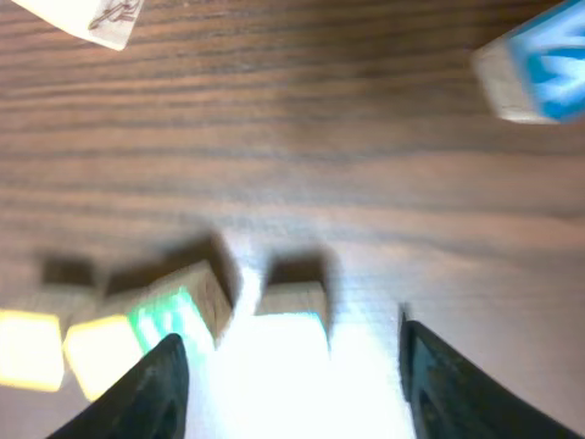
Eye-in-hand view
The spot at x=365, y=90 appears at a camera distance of sixteen centimetres.
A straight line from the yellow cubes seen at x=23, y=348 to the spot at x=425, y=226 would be eighteen centimetres long.
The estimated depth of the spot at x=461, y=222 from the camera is seventeen centimetres.
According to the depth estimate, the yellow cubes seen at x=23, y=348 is seventeen centimetres from the camera.
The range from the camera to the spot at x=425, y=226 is seventeen centimetres.
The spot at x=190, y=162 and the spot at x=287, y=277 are seven centimetres apart.
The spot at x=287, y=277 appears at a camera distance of eighteen centimetres.
